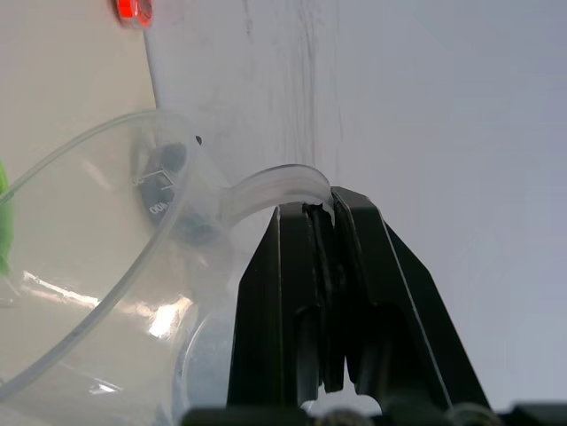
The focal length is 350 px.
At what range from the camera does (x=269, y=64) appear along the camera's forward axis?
593 mm

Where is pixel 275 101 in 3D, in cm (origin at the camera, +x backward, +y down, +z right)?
(-60.7, -19.0, -1.2)

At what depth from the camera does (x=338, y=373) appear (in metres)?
0.069

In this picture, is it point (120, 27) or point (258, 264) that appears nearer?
point (258, 264)

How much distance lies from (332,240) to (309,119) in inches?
21.37

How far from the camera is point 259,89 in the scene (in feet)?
2.012

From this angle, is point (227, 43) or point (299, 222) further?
point (227, 43)

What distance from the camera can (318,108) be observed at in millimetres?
578

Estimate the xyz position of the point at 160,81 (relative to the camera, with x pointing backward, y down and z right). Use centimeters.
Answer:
(-61.8, -23.1, -21.9)

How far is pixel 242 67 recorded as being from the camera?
606mm

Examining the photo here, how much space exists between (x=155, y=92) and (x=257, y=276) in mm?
643

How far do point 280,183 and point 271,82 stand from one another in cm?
55.5

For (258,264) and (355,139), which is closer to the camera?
(258,264)

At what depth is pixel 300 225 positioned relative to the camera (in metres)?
0.072

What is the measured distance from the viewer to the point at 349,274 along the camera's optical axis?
0.064m

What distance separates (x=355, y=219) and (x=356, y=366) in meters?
0.028

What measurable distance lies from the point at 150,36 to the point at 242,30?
159 mm

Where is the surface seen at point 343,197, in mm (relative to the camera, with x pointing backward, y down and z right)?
(-79, -3, 14)

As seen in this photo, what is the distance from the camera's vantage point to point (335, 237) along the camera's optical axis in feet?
0.242

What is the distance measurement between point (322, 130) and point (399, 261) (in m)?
0.542

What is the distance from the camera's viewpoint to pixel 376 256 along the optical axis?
6.4cm
